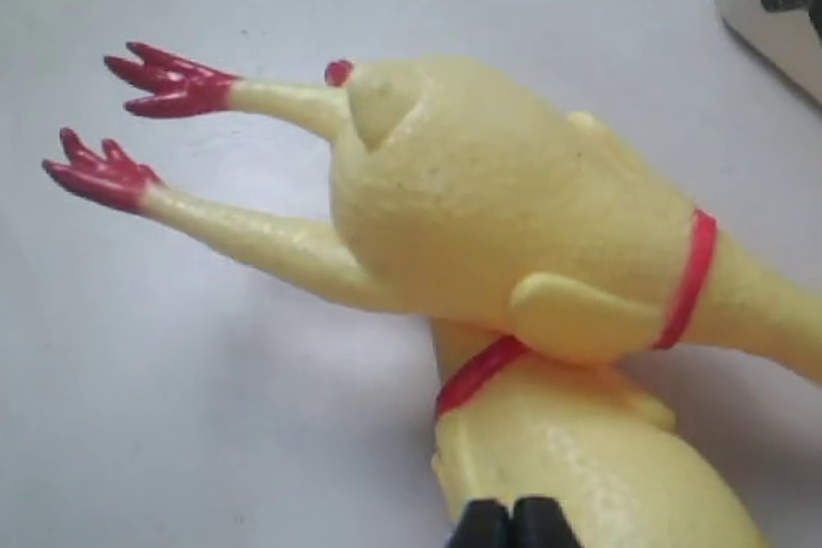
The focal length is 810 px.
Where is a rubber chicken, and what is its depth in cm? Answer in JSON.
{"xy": [493, 209], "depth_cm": 23.2}
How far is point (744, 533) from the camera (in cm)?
23.3
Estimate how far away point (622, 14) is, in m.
0.406
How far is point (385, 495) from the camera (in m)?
0.306
